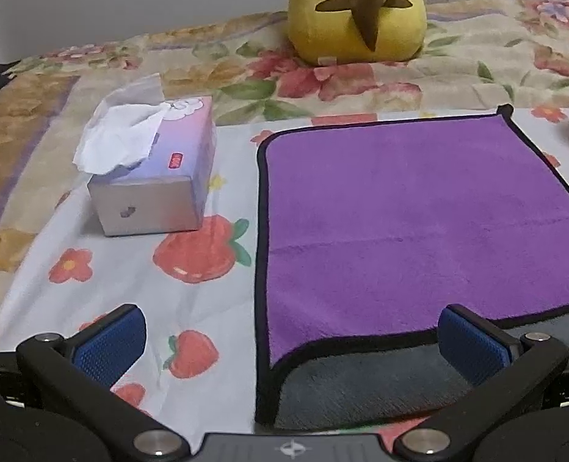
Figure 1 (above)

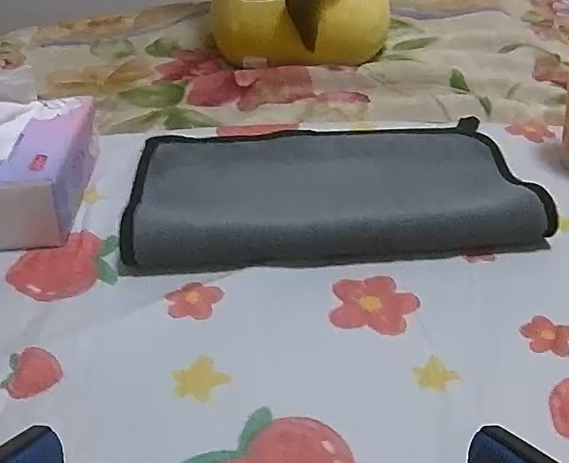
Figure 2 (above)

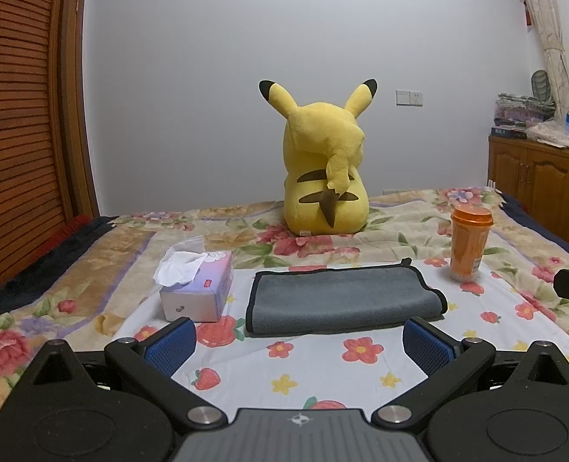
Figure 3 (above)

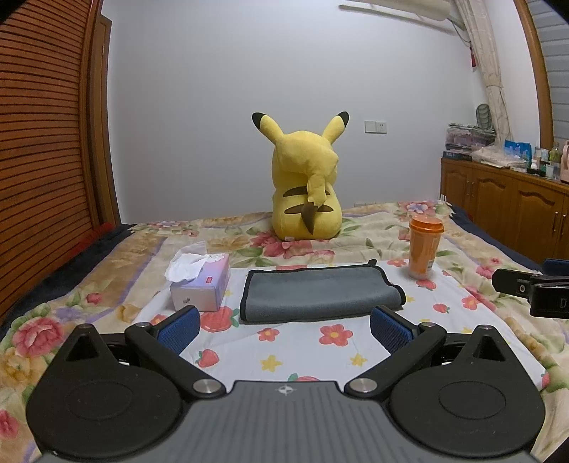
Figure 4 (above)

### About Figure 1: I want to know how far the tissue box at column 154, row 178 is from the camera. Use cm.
35.0

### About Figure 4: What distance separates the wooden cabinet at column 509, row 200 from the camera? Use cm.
112.5

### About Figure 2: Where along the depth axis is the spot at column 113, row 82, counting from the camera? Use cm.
78.2

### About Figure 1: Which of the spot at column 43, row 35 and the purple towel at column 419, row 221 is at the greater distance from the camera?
spot at column 43, row 35

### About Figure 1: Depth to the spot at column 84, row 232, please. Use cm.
38.7

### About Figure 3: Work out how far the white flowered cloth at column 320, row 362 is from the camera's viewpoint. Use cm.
38.1

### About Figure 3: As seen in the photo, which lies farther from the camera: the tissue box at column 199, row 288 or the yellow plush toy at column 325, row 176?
yellow plush toy

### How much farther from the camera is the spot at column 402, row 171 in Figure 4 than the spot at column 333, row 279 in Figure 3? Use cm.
126.7

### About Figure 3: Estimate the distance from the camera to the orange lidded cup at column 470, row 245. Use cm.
50.9

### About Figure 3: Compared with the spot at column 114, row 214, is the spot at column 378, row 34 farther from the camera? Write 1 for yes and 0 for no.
0

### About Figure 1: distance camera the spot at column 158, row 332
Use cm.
30.0

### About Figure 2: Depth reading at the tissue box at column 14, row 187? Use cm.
40.2

